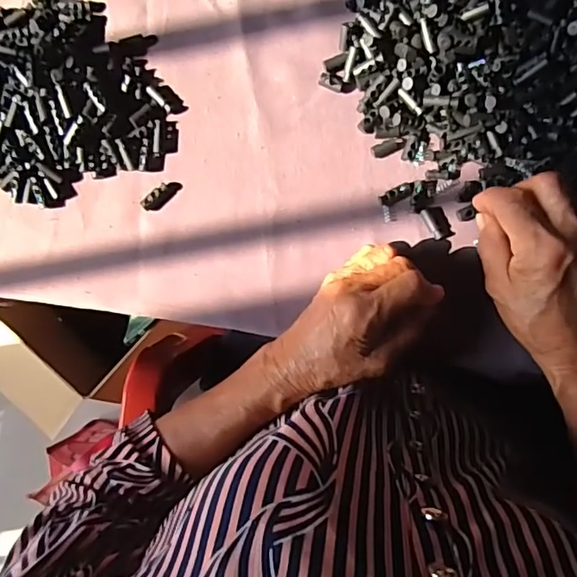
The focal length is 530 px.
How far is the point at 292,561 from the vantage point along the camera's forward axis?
210 mm

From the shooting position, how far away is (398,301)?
1.074 feet

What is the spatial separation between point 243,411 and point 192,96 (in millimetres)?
238

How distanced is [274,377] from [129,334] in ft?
1.520

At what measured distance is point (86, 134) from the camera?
389 millimetres

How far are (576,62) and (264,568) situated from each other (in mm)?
365

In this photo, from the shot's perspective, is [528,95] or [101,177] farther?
[101,177]

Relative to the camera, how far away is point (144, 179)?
40.4cm

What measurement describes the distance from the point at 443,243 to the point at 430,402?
117 millimetres

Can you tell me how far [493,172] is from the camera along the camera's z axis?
38.7cm

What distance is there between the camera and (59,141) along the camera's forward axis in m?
0.389

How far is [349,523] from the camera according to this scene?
22.9 cm

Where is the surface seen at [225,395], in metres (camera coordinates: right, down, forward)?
(-0.045, 0.076, 0.378)

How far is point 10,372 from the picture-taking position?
0.797m

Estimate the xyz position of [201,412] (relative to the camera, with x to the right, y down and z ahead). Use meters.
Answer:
(-0.062, 0.088, 0.374)

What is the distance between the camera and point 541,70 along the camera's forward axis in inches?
14.20

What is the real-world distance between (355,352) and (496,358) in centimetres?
12.6

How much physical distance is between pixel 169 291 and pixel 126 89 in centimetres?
15.4

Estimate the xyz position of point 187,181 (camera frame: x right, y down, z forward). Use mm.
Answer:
(-77, -82, 406)

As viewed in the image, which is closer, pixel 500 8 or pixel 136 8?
pixel 500 8
